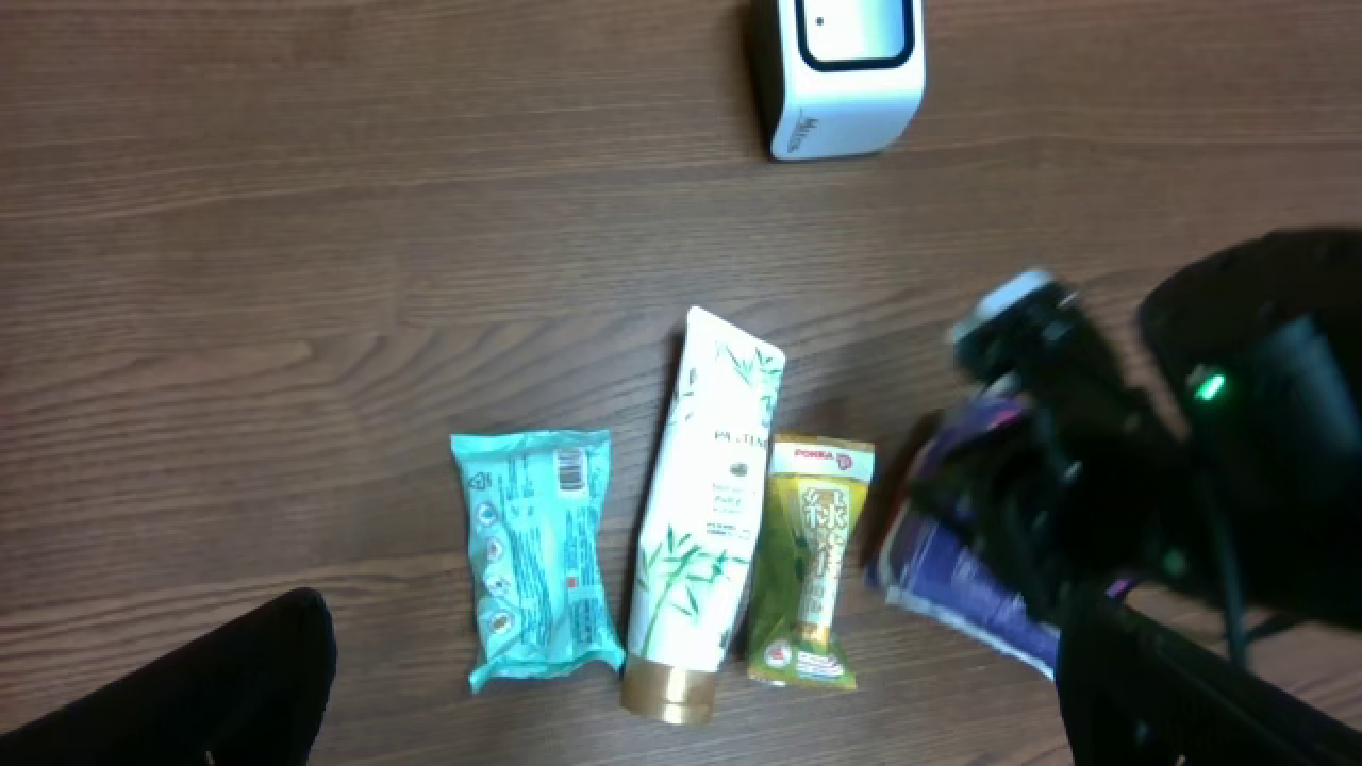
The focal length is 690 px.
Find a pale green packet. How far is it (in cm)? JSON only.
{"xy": [537, 475], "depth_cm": 36.5}
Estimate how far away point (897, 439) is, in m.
0.43
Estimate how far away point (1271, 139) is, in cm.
52.3
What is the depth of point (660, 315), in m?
0.42
